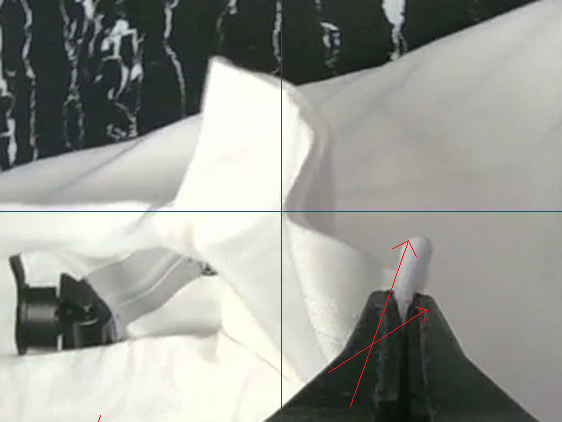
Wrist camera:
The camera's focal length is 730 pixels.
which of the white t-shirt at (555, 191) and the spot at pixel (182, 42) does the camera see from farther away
It would be the spot at pixel (182, 42).

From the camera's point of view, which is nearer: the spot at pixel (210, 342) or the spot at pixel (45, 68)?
Closer: the spot at pixel (210, 342)

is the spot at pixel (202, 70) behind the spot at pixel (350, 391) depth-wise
yep

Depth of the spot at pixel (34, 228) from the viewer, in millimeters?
Roughly 437 mm.

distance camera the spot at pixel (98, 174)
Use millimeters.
About 424 mm from the camera.

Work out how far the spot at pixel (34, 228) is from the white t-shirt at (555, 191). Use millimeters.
Looks like 302 mm.

